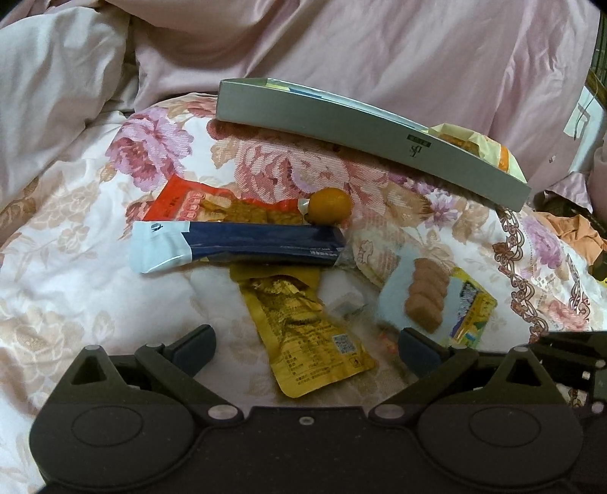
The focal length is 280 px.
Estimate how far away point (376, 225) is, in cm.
23.6
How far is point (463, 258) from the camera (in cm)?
28.9
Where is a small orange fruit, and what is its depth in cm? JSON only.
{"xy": [329, 206], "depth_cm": 22.9}
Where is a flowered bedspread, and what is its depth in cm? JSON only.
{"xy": [70, 292], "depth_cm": 13.7}
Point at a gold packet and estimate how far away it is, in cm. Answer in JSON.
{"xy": [313, 352], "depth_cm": 15.2}
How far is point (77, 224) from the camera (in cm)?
18.2
